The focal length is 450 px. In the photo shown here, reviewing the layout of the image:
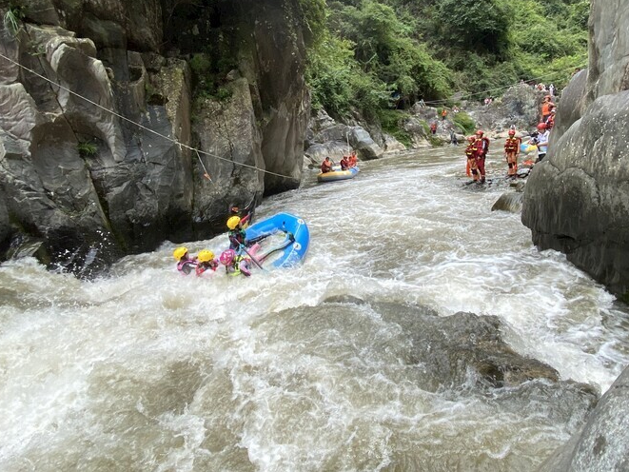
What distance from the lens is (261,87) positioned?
10827 mm

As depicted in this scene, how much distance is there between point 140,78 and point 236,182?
2556mm

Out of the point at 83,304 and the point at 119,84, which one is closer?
the point at 83,304

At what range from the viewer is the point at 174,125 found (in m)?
8.07

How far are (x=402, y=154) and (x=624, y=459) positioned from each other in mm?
20956

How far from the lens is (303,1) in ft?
34.0

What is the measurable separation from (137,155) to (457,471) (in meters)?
6.73

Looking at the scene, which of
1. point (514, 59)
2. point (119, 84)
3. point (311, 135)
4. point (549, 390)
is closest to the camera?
point (549, 390)

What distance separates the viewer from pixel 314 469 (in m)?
3.01

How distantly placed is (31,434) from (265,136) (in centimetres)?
888

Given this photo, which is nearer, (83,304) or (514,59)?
(83,304)

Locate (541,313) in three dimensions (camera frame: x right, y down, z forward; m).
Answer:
(2.45, 0.83, 4.72)

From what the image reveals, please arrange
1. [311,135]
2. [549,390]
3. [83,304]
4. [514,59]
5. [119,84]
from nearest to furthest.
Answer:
[549,390]
[83,304]
[119,84]
[311,135]
[514,59]

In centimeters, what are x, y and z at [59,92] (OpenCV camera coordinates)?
(-376, -214, 685)

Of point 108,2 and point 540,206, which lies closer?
point 540,206

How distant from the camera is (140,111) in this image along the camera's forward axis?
778cm

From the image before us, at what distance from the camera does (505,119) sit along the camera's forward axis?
1034 inches

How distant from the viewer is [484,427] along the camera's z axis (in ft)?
10.4

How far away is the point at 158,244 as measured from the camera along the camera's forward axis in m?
8.05

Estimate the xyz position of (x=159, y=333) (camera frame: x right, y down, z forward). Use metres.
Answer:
(-1.62, 1.02, 4.93)

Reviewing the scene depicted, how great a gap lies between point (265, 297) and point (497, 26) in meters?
31.7

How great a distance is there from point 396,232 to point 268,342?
4335mm

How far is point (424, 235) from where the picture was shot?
7841 millimetres
